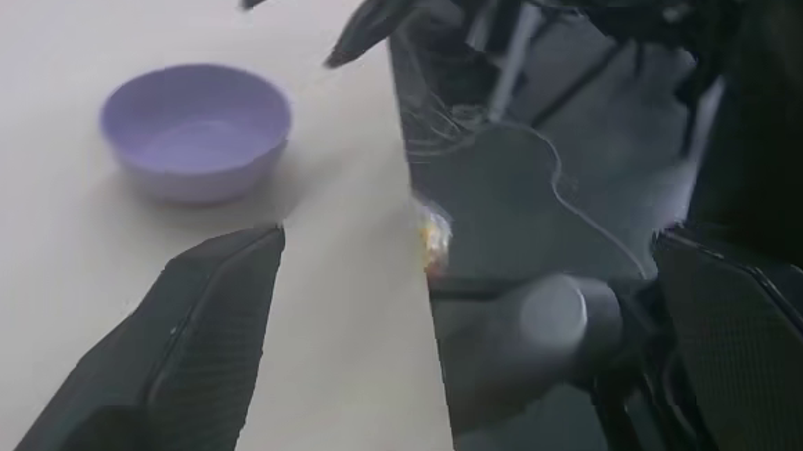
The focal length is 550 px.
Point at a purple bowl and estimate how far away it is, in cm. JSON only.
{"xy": [195, 130], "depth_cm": 42.7}
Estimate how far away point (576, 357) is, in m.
0.477
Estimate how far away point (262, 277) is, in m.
0.089
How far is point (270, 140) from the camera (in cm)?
43.4
